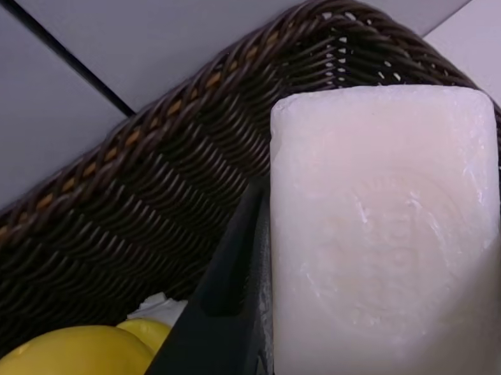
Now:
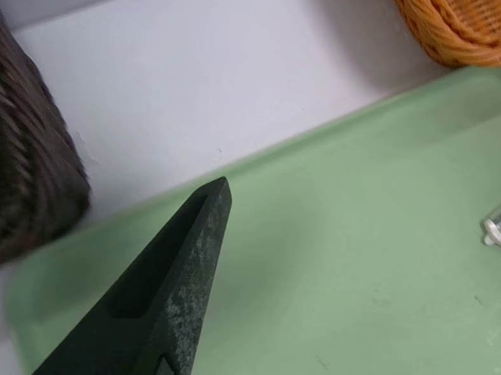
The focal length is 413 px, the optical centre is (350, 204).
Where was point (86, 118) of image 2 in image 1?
hidden
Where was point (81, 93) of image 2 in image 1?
hidden
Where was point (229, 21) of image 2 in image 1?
out of view
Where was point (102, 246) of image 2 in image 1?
hidden
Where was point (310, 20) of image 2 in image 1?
out of view
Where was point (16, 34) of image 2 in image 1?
hidden
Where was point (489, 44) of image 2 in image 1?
out of view
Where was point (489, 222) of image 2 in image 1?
out of view
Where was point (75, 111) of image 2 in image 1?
hidden
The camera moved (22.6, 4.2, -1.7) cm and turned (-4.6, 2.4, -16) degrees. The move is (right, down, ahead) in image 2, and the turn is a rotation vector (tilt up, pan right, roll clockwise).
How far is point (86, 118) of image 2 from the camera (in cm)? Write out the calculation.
Match in image 1: hidden, so can't triangulate
Estimated depth: about 29.2 cm
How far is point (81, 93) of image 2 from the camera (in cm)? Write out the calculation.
Match in image 1: hidden, so can't triangulate
Estimated depth: about 29.6 cm
